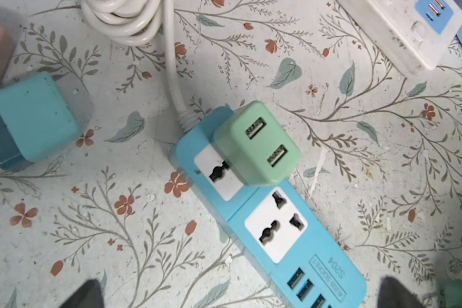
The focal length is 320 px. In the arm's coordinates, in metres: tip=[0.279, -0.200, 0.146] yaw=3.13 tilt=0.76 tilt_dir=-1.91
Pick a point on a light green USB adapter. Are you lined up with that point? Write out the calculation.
Light green USB adapter: pixel (254, 144)
Where the gripper would land, going straight down: (178, 243)
Error right in the picture ≈ 0.027 m
Error up in the picture ≈ 0.053 m
Picture right, in the arm's axes = (cos(yaw), sin(yaw)) = (cos(3.13), sin(3.13)) = (-1.000, 0.012)
Picture up, in the arm's axes = (-sin(yaw), cos(yaw)) = (-0.012, -1.000)
Move = error right × picture right + error up × picture up = 0.027 × (-1.000, 0.012) + 0.053 × (-0.012, -1.000) = (-0.028, -0.053) m
Goal = tip + move = (0.279, -0.200) + (-0.028, -0.053) = (0.251, -0.253) m
Length of the move = √((-0.028)² + (-0.053)²) = 0.060 m
Lined up (within 0.02 m)? 0.060 ≥ 0.02, so no
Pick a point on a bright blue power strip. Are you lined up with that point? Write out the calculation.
Bright blue power strip: pixel (341, 297)
Where the gripper would land, going straight down: (178, 243)
Error right in the picture ≈ 0.105 m
Error up in the picture ≈ -0.032 m
Picture right, in the arm's axes = (cos(yaw), sin(yaw)) = (cos(3.13), sin(3.13)) = (-1.000, 0.012)
Picture up, in the arm's axes = (-sin(yaw), cos(yaw)) = (-0.012, -1.000)
Move = error right × picture right + error up × picture up = 0.105 × (-1.000, 0.012) + (-0.032) × (-0.012, -1.000) = (-0.105, 0.033) m
Goal = tip + move = (0.279, -0.200) + (-0.105, 0.033) = (0.174, -0.167) m
Length of the move = √((-0.105)² + 0.033²) = 0.110 m
Lined up (within 0.02 m)? 0.110 ≥ 0.02, so no
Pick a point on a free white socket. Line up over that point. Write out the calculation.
Free white socket: pixel (275, 223)
Where the gripper would land, going straight down: (178, 243)
Error right in the picture ≈ 0.061 m
Error up in the picture ≈ 0.013 m
Picture right, in the arm's axes = (cos(yaw), sin(yaw)) = (cos(3.13), sin(3.13)) = (-1.000, 0.012)
Picture up, in the arm's axes = (-sin(yaw), cos(yaw)) = (-0.012, -1.000)
Move = error right × picture right + error up × picture up = 0.061 × (-1.000, 0.012) + 0.013 × (-0.012, -1.000) = (-0.061, -0.012) m
Goal = tip + move = (0.279, -0.200) + (-0.061, -0.012) = (0.218, -0.212) m
Length of the move = √((-0.061)² + (-0.012)²) = 0.062 m
Lined up to begin with (within 0.02 m)? 0.062 ≥ 0.02, so no
